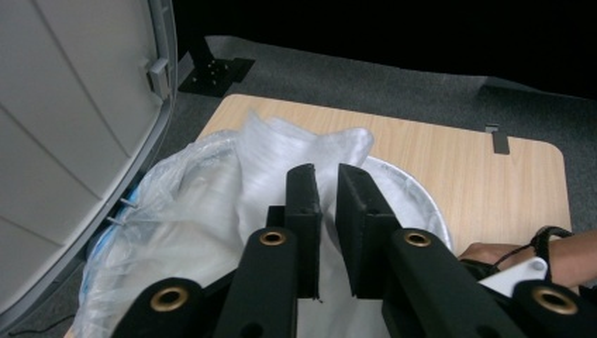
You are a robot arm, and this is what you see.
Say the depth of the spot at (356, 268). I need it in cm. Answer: 8 centimetres.
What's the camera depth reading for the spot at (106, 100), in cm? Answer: 17 centimetres.
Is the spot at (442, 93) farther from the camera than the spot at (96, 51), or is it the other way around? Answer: The spot at (442, 93).
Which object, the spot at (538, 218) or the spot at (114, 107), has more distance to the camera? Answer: The spot at (538, 218).
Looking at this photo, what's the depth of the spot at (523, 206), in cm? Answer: 42 centimetres.
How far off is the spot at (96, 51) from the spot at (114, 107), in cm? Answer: 4 centimetres.
